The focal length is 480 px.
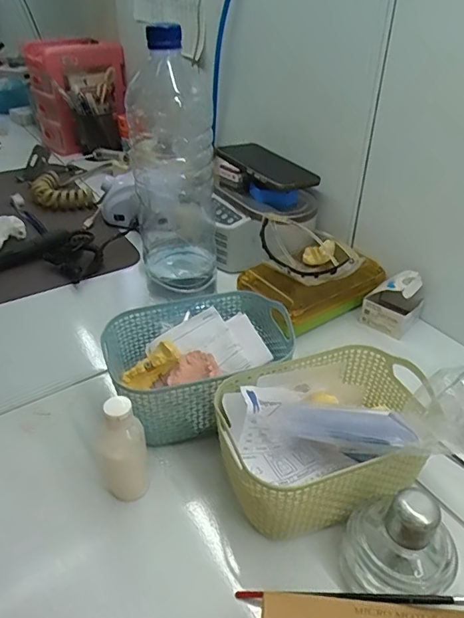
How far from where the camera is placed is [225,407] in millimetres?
390

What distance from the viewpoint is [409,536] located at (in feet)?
1.02

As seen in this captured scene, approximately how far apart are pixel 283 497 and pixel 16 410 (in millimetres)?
294

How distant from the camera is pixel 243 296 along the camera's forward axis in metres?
0.50

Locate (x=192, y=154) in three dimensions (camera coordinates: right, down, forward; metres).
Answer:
(-0.040, -0.155, 0.479)

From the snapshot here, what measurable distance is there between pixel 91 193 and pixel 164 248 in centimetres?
34.0

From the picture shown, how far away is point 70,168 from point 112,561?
769 millimetres

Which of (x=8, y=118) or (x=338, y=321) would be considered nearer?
(x=338, y=321)

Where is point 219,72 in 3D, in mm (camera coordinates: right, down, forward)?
(-21, -389, 785)

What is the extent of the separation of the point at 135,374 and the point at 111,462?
0.305 ft

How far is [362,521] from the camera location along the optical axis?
34.8 cm

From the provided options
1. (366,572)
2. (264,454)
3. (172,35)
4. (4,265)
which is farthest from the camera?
(4,265)

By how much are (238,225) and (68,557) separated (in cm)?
43.3

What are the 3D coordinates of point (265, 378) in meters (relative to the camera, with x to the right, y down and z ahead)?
(0.029, 0.060, 0.412)

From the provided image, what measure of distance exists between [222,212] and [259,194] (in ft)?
0.20

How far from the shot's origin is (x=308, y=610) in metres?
0.30

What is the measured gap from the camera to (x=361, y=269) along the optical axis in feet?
1.95

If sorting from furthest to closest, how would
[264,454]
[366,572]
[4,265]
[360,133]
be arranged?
[4,265] > [360,133] > [264,454] > [366,572]

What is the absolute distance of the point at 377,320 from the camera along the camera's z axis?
0.58 meters

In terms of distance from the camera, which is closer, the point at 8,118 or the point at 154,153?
the point at 154,153

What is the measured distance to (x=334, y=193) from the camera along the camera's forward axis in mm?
633

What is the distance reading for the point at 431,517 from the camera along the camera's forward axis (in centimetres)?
30.2

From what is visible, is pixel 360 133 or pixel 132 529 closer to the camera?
pixel 132 529
